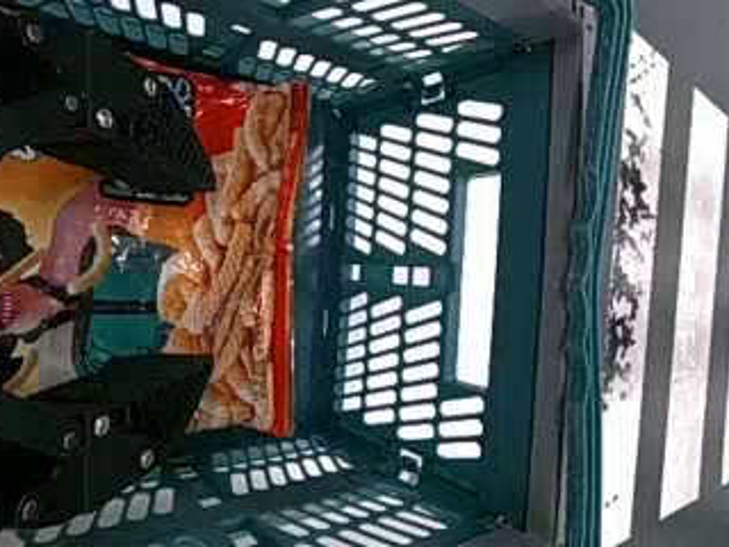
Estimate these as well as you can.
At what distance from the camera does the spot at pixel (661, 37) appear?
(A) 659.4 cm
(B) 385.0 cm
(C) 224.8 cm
C
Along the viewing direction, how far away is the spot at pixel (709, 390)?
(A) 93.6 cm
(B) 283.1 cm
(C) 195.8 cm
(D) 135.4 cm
B
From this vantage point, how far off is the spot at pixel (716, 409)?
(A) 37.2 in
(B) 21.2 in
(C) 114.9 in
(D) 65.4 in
C
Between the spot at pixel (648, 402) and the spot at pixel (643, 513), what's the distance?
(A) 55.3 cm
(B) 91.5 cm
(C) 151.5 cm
A
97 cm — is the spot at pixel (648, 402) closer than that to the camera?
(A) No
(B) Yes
A
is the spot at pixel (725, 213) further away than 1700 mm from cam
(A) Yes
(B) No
A
